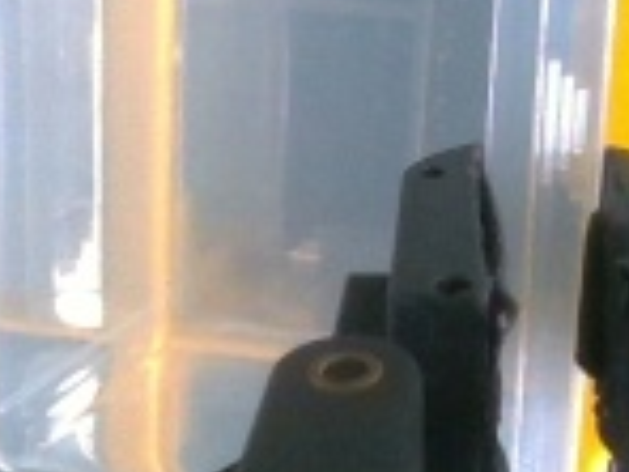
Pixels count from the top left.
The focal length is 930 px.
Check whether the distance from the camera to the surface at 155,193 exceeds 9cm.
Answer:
Yes.
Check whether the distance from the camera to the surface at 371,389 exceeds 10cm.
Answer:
No.
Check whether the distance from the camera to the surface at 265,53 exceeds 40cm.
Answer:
No.
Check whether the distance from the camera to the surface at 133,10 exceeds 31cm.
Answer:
No.
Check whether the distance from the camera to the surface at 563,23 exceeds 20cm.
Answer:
No.
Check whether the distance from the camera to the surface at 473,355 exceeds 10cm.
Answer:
No.
